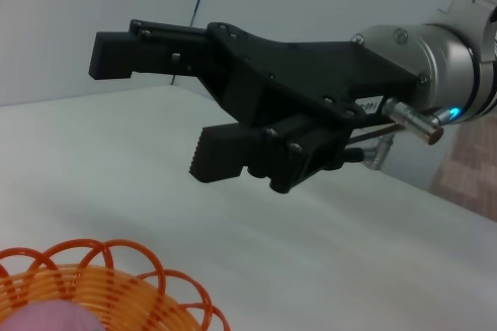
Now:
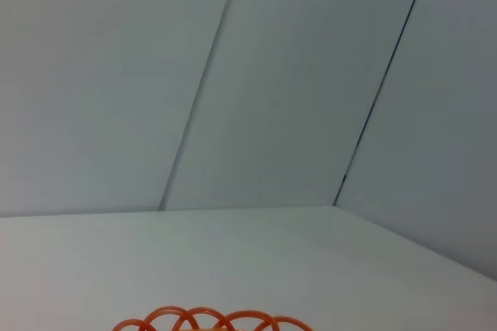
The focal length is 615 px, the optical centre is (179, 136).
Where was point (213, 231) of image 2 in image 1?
[36, 129]
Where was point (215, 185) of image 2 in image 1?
[36, 75]
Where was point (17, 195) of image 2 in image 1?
out of view
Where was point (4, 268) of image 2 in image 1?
out of view
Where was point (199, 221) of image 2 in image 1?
[20, 118]
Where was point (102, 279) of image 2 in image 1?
out of view
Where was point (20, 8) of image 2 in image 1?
out of view
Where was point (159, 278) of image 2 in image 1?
out of view
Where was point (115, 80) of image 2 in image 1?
out of view
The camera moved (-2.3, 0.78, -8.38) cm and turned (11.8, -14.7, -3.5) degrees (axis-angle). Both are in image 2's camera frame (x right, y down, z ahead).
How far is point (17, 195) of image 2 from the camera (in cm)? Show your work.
Same point in image 1: out of view, so can't triangulate
Depth by eye: about 54.1 cm
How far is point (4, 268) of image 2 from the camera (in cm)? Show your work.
Same point in image 1: out of view, so can't triangulate
Depth by eye: about 44.5 cm
